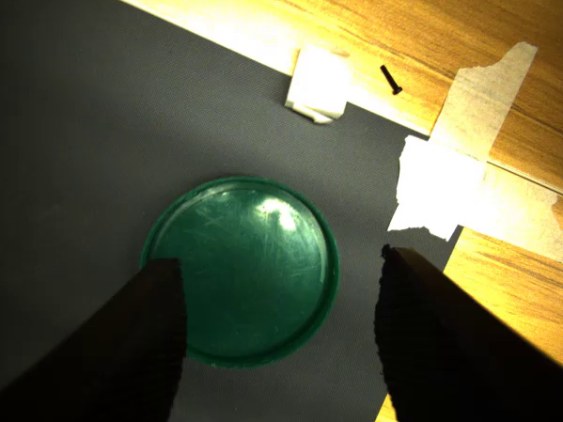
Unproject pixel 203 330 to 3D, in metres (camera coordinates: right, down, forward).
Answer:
(-0.031, 0.047, 0.226)

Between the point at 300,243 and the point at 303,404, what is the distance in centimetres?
7.3

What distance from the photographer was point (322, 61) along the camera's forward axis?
0.719 feet

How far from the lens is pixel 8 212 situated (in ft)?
0.718

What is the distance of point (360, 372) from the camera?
9.73 inches

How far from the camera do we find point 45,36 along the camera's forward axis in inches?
8.34

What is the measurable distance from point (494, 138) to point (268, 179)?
0.326 feet

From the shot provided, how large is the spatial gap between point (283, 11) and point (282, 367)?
5.70 inches

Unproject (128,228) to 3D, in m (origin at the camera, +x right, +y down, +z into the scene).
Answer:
(-0.060, 0.007, 0.226)

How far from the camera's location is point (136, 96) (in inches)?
8.63

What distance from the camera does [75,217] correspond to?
222mm

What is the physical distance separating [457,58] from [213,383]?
6.59 inches

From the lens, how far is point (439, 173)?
0.787 ft

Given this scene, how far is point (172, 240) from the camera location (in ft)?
0.724
